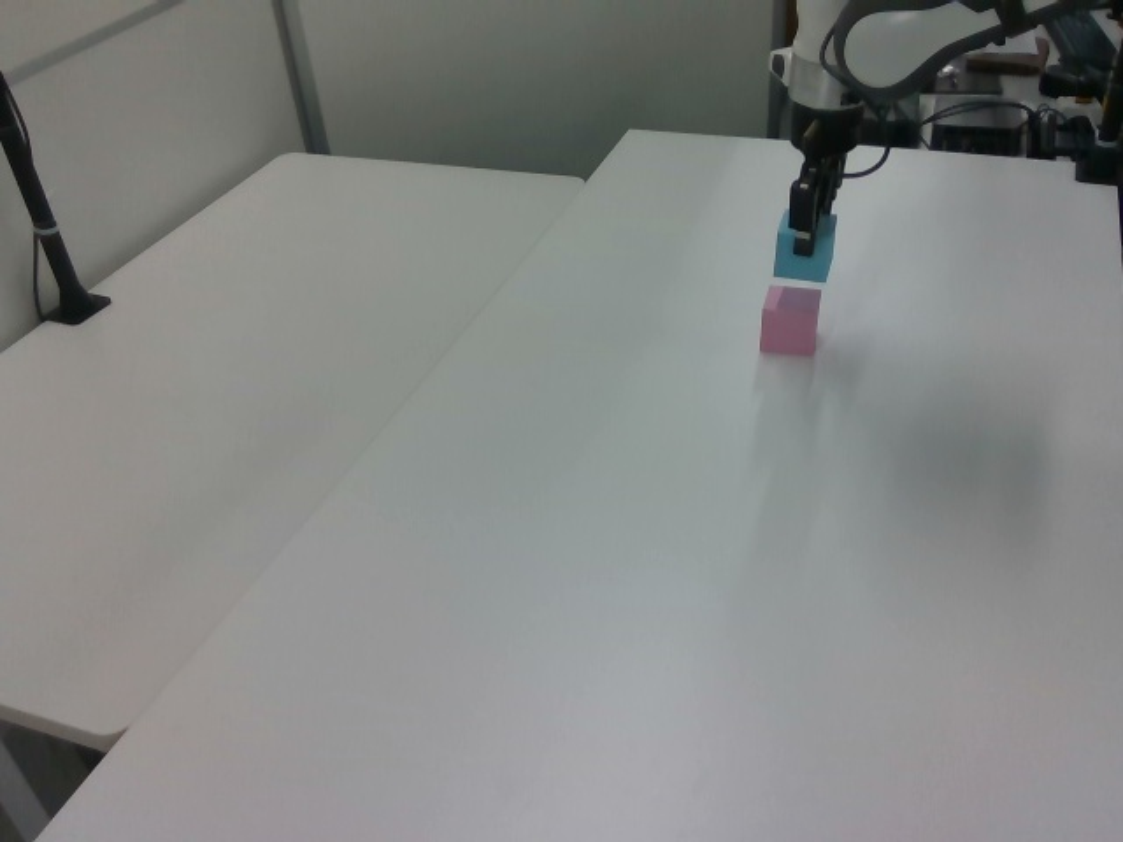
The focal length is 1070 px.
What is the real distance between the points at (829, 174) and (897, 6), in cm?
25.7
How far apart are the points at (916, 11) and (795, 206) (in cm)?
27.4
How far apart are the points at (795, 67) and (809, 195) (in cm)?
13.3
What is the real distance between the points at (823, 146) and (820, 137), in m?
0.01
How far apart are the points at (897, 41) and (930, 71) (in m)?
0.04
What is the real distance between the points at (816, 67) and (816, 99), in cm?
3.3
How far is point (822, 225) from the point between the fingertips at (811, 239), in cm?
2.9
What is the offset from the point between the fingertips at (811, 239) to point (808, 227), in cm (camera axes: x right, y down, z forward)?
-2.2, -0.1, -7.6
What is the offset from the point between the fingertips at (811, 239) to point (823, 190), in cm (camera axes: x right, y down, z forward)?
-0.4, -4.2, -7.4
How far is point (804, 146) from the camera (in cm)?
115.8
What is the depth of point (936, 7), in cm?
92.5
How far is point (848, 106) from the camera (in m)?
1.11
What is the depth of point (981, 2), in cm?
90.5
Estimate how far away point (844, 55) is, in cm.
98.1
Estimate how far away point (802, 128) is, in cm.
114.9
